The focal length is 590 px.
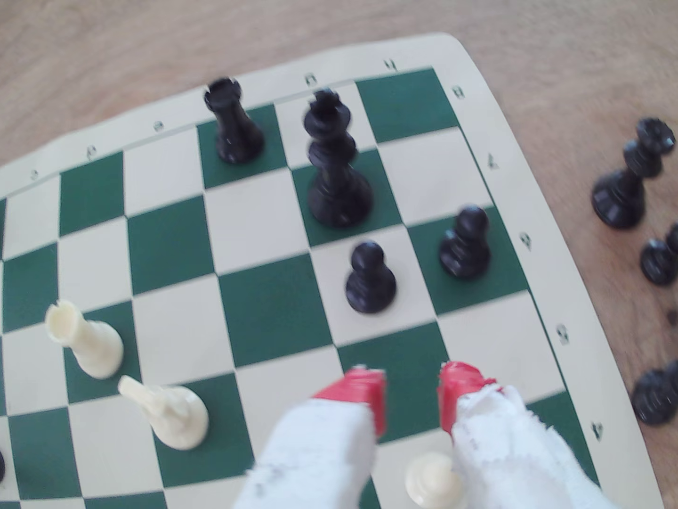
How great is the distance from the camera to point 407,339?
0.664 feet

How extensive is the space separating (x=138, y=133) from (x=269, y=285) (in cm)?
10.6

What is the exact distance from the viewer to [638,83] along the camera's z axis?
0.829 feet

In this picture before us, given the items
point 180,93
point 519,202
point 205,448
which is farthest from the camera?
point 180,93

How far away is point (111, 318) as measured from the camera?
21.4 centimetres

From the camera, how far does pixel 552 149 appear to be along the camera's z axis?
23.5cm

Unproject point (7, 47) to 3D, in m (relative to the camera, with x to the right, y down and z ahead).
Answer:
(-0.241, -0.147, 0.311)

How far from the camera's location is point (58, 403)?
199mm

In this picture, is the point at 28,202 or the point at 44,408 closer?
the point at 44,408

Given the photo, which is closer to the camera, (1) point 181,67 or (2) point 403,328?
(2) point 403,328

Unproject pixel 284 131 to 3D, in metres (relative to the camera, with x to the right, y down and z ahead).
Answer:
(-0.024, -0.053, 0.247)

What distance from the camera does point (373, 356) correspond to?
20.1 centimetres

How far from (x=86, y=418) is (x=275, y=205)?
11.6 centimetres

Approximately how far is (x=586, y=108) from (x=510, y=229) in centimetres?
8.2

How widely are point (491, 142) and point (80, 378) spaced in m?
0.20

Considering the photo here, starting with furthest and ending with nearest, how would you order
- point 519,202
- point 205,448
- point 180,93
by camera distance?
point 180,93, point 519,202, point 205,448

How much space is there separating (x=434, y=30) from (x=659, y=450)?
8.73 inches

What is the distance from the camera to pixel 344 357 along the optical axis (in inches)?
7.92

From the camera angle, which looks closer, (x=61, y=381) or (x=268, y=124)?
(x=61, y=381)

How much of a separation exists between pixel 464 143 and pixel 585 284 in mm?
78

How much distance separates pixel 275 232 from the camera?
8.85 inches

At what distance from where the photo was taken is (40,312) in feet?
0.71

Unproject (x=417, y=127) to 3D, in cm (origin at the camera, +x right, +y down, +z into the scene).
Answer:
(3.3, -5.4, 24.2)
